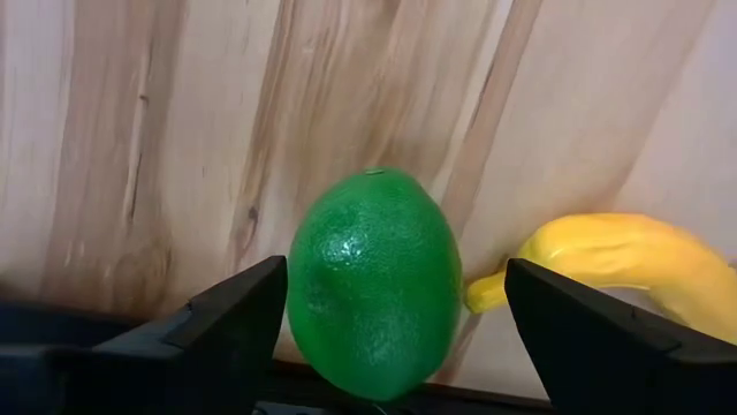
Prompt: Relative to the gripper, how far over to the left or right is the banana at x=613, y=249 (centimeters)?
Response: Roughly 9.5 cm right.

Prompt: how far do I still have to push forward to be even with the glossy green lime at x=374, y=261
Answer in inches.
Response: Roughly 0.4 in.

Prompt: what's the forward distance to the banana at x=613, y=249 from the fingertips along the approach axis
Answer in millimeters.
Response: 49 mm forward.

